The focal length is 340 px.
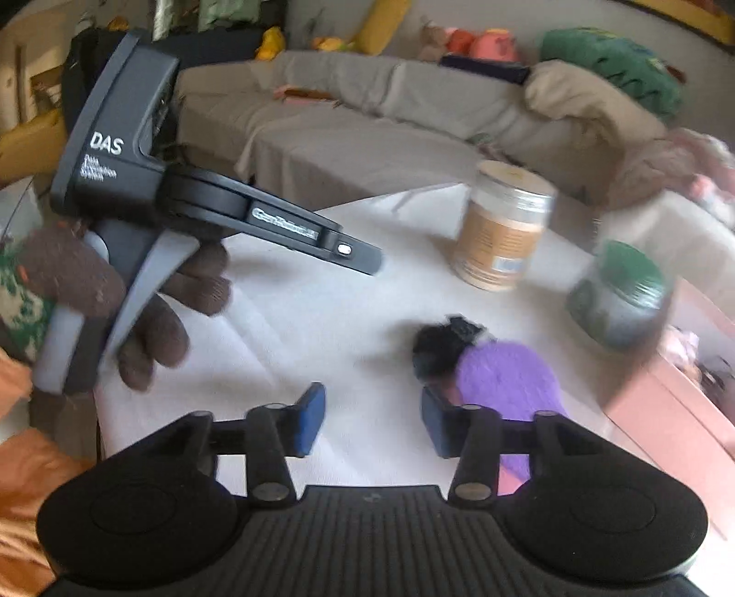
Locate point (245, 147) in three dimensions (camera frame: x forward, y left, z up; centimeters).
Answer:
(100.1, 42.8, 54.5)

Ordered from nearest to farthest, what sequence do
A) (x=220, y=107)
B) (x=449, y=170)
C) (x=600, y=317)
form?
1. (x=600, y=317)
2. (x=449, y=170)
3. (x=220, y=107)

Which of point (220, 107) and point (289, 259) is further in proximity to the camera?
point (220, 107)

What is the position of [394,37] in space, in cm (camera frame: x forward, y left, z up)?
(124.0, -10.0, 128.5)

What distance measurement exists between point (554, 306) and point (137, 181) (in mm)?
346

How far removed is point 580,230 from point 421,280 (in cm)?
55.2

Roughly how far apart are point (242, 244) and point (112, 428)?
0.218 meters

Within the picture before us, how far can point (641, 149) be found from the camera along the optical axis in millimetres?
507

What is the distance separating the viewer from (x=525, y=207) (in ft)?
0.840

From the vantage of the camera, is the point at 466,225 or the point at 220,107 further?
the point at 220,107

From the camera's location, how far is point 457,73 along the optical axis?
1.001m

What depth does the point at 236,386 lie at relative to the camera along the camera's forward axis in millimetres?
207

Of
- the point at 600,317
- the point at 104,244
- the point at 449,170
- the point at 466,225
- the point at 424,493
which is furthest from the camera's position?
the point at 449,170

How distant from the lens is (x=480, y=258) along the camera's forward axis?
0.965 ft

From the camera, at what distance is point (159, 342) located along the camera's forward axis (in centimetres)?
15.3

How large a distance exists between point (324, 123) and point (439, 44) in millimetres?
626

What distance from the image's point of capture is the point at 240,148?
105.5cm

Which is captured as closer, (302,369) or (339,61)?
(302,369)

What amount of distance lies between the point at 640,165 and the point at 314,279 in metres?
0.704

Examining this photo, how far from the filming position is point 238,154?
42.32 inches

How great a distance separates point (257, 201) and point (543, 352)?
0.244 metres

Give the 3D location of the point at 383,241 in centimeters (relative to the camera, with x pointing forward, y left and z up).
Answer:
(35.6, -1.1, 7.2)

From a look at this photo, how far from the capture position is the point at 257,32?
1.588 m
